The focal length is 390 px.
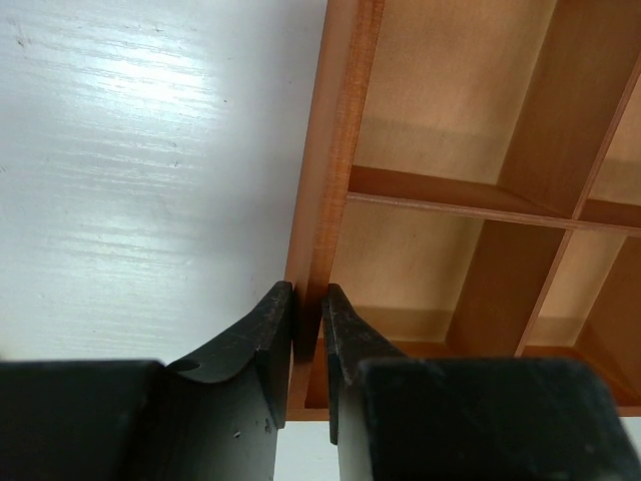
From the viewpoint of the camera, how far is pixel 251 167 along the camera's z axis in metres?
0.156

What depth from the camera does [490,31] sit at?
15.1 centimetres

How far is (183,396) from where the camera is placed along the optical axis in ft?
0.142

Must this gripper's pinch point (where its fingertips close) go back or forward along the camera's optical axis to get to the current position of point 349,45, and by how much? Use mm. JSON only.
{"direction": "back", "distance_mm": 43}

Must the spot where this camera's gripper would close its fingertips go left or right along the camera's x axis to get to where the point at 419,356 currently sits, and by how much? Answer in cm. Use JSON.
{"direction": "right", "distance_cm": 5.2}

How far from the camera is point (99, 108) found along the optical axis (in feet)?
0.456

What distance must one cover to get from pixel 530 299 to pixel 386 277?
6.0 cm

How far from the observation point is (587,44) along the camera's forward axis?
139mm

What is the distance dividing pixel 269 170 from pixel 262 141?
0.012 meters

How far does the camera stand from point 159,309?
17.2 centimetres

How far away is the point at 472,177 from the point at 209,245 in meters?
0.118

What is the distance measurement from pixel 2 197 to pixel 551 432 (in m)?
0.182

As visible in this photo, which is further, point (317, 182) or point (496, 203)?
point (496, 203)

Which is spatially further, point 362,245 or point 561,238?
point 362,245

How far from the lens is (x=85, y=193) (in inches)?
5.87

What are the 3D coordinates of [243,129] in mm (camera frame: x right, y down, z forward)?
(-31, -45, 150)

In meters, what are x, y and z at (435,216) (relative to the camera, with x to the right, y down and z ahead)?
(0.050, -0.013, 0.174)

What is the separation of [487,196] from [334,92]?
77 millimetres

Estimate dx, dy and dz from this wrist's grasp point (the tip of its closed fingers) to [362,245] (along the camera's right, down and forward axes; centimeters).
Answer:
(2.3, -1.7, 2.5)

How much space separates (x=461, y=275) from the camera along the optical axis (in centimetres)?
18.9

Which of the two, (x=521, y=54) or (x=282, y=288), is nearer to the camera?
(x=282, y=288)

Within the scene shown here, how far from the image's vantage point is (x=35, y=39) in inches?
5.05

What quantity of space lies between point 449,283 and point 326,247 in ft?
0.304

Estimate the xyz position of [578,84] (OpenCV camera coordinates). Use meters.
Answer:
(0.093, -0.059, 0.141)

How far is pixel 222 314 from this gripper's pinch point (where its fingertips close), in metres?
0.052
